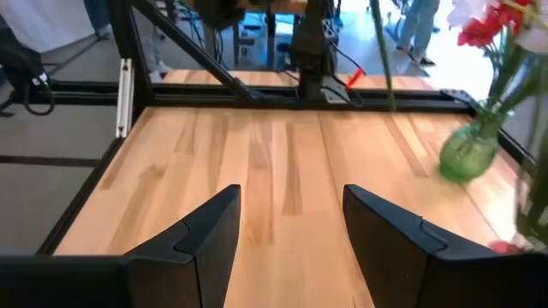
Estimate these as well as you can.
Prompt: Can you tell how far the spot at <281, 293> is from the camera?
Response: 31.4cm

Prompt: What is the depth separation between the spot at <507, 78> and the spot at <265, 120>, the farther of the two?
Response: 23.0cm

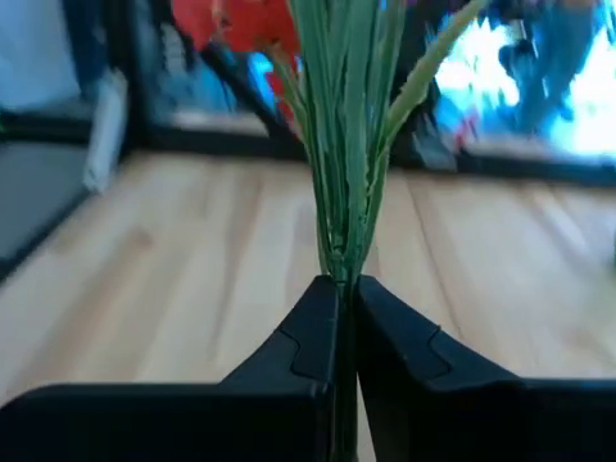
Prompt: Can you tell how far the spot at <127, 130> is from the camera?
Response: 55.6cm

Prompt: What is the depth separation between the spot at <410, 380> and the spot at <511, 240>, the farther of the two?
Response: 38.9cm

